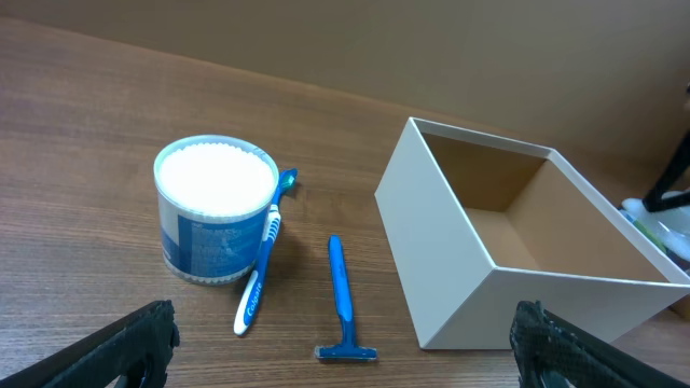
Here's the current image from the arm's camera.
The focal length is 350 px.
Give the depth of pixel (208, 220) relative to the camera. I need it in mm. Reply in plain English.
I'd estimate 210 mm.
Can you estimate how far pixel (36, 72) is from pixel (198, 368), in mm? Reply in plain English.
Around 399 mm, point to point.
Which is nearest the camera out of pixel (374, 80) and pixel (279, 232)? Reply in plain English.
The closer one is pixel (279, 232).
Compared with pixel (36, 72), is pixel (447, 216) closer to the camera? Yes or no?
yes
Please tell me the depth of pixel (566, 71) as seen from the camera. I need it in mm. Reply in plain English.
638 mm, roughly.
